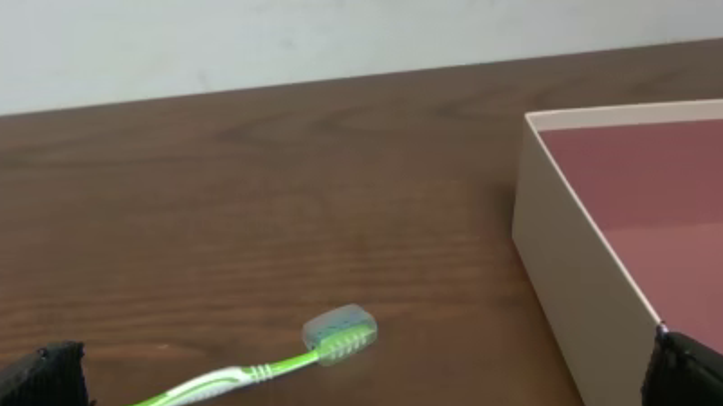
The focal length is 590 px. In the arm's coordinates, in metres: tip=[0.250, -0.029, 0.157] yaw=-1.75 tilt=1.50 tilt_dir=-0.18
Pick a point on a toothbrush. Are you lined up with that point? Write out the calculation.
Toothbrush: at (339, 331)
Spot straight below the gripper: below the image
Gap right in the image ~ -0.012 m
Gap up in the image ~ 0.161 m
Image right, in the arm's axes = (cos(yaw), sin(yaw)) = (cos(-1.75), sin(-1.75)) = (-0.178, -0.984)
Image up, in the arm's axes = (-sin(yaw), cos(yaw)) = (0.984, -0.178)
Move = gap right * image right + gap up * image up = -0.012 * (-0.178, -0.984) + 0.161 * (0.984, -0.178) = (0.161, -0.017) m
Target = tip + move = (0.250, -0.029) + (0.161, -0.017) = (0.411, -0.046) m
Distance to move = sqrt(0.161**2 + (-0.017)**2) = 0.162 m
Lined up (within 0.02 m)? 0.162 >= 0.02, so no
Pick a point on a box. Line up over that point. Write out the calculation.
Box: at (720, 215)
Spot straight below the gripper: below the image
Gap right in the image ~ 0.240 m
Gap up in the image ~ 0.252 m
Image right, in the arm's axes = (cos(yaw), sin(yaw)) = (cos(-1.75), sin(-1.75)) = (-0.178, -0.984)
Image up, in the arm's axes = (-sin(yaw), cos(yaw)) = (0.984, -0.178)
Move = gap right * image right + gap up * image up = 0.240 * (-0.178, -0.984) + 0.252 * (0.984, -0.178) = (0.205, -0.281) m
Target = tip + move = (0.250, -0.029) + (0.205, -0.281) = (0.455, -0.310) m
Distance to move = sqrt(0.205**2 + (-0.281)**2) = 0.348 m
Already lined up (within 0.02 m)? 0.348 >= 0.02, so no
